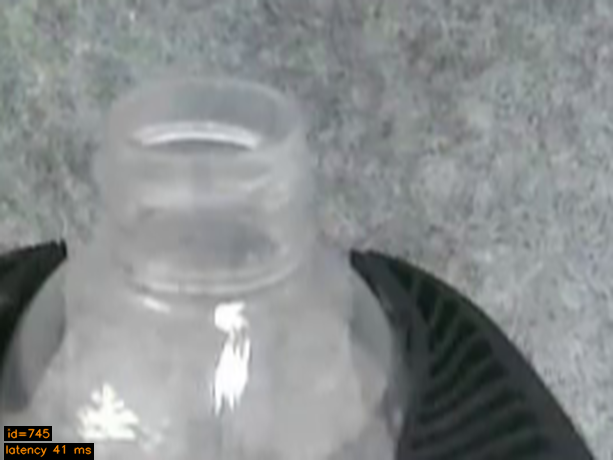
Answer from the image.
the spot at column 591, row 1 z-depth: 19.2 centimetres
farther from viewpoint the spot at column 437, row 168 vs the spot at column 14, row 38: the spot at column 437, row 168
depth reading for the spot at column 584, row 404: 21.6 centimetres
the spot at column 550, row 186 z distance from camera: 20.1 centimetres
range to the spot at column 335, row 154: 18.7 centimetres
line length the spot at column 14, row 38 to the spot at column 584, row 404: 13.2 centimetres
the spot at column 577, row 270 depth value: 20.7 centimetres
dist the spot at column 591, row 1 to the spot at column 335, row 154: 5.6 centimetres
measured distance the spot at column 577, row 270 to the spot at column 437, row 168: 3.7 centimetres
